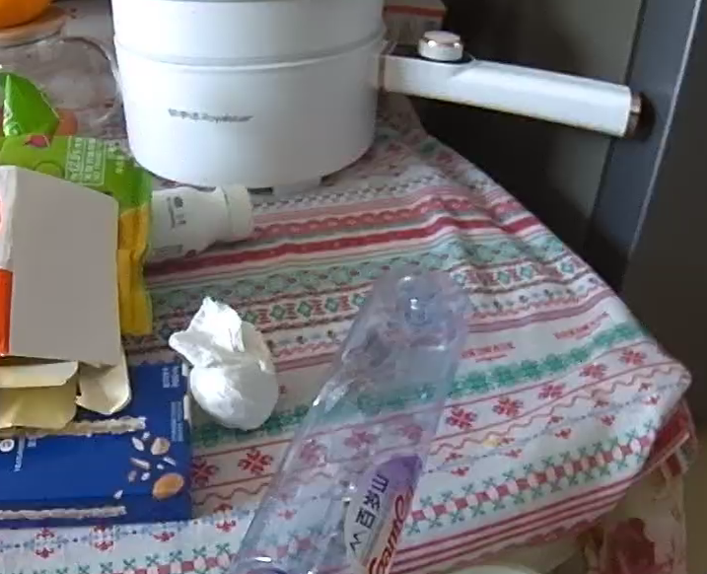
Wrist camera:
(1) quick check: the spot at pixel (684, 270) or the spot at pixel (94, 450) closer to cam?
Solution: The spot at pixel (94, 450)
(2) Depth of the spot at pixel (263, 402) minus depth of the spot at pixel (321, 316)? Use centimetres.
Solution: -6.5 cm
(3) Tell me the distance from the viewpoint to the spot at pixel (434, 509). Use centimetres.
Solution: 31.4 cm
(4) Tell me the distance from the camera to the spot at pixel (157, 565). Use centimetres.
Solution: 28.1 cm
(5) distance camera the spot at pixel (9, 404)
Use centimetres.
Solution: 30.5 cm
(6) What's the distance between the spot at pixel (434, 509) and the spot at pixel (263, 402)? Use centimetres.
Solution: 10.1 cm
